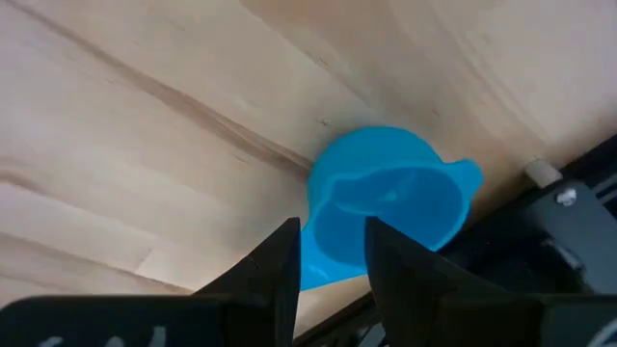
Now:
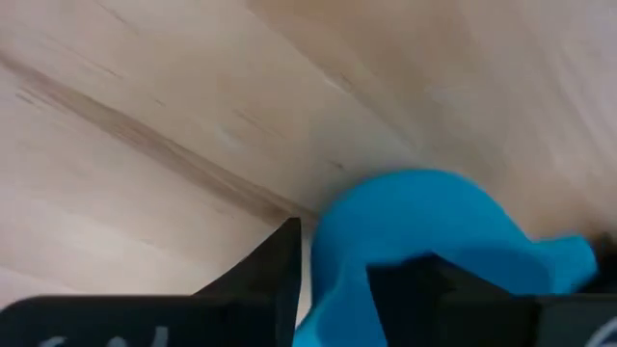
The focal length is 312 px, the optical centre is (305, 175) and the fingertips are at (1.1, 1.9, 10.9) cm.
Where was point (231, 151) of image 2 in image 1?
[248, 113]
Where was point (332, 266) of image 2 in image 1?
[322, 189]
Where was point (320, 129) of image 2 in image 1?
[309, 97]
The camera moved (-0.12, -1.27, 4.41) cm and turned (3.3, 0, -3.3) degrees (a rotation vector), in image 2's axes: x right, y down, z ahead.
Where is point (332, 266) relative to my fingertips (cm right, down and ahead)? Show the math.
Same point in image 1: (322, 189)
Lens distortion: small
Corrected for the turn = (322, 189) rotated by (-3.3, 0, 3.3) degrees = (321, 208)
Shift in y = 208 - 266 = -58 px
Pixels from centre = 208 - 175 = 33 px
Depth = (focal length * move down - pixels from centre * move ahead) / shift = (312 * (-1.27) - 33 * 4.41) / (-58) = (-396.24 - 145.53) / (-58) = -541.77 / (-58) = 9.3 cm
Right of the camera = (x - centre x) * depth / focal length = (332 - 305) * 9.3 / 312 = 0.8 cm
Down from the camera = (y - centre y) * depth / focal length = (266 - 175) * 9.3 / 312 = 2.7 cm
Offset = (right, down, depth) - fingertips = (0.8, 2.7, 9.3) - (1.1, 1.9, 10.9) = (-0.3, 0.8, -1.6) cm
Between the fingers? yes
